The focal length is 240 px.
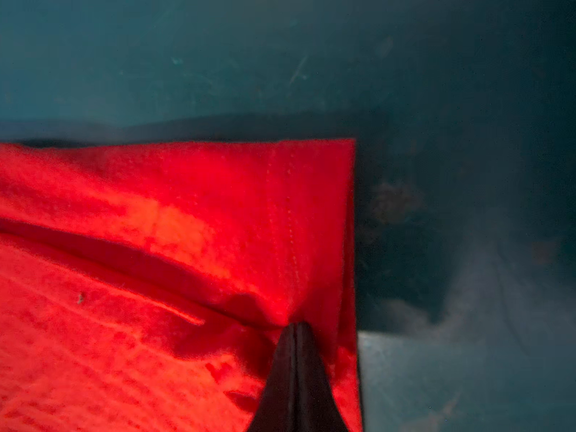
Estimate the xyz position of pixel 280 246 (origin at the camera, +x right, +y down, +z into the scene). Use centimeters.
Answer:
(-0.2, 0.9, 8.5)

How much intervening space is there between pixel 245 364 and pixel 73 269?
8.9 centimetres

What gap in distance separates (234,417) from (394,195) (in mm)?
132

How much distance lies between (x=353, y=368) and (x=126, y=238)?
0.347 ft

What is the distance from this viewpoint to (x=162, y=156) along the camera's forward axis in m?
0.09

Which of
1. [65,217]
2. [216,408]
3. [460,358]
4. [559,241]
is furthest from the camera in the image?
[216,408]

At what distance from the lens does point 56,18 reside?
0.282 feet

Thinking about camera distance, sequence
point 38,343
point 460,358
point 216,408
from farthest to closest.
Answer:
1. point 38,343
2. point 216,408
3. point 460,358

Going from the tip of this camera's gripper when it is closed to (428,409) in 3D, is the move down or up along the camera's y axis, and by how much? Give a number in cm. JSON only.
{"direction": "down", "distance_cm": 2.3}

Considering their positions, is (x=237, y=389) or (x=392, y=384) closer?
(x=392, y=384)

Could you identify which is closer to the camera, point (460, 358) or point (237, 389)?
point (460, 358)

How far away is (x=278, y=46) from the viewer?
2.65 inches

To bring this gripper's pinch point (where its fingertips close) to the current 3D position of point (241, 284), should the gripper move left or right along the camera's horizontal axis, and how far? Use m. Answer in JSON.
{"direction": "left", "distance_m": 0.019}

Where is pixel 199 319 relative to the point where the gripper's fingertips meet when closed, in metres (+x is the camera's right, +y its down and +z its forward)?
(-0.038, -0.004, 0.011)

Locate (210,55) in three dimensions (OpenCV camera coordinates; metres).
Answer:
(-0.024, -0.047, 0.074)

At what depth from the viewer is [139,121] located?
0.293 feet

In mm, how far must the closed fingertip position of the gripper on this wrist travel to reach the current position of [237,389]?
44

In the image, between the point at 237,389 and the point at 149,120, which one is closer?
the point at 149,120

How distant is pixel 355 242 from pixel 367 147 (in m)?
0.03

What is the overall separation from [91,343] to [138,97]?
0.14 meters

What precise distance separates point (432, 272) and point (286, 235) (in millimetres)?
47

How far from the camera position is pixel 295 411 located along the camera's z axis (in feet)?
0.21

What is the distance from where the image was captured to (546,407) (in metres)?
0.08

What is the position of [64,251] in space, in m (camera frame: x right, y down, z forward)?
(-0.106, 0.015, 0.117)

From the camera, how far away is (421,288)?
7.9 cm

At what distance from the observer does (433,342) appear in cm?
8.5

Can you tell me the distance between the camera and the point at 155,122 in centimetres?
8.7
